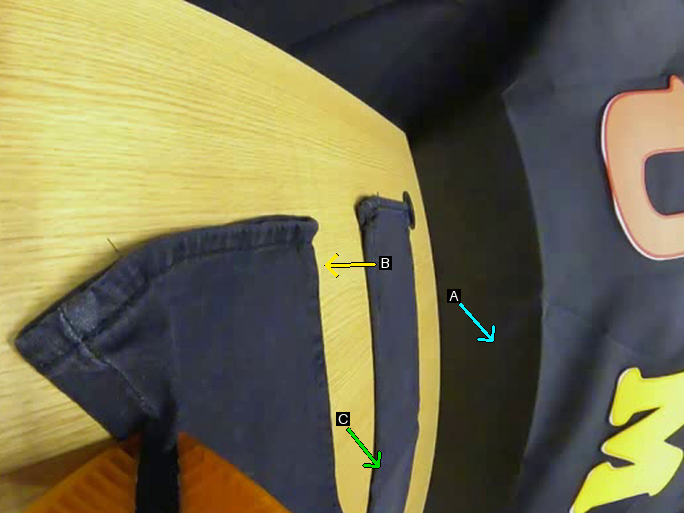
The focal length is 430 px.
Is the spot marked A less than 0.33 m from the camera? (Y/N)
N
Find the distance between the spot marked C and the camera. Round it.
Roughly 0.37 m.
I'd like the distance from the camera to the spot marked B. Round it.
About 0.29 m from the camera.
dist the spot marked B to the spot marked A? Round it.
roughly 0.48 m
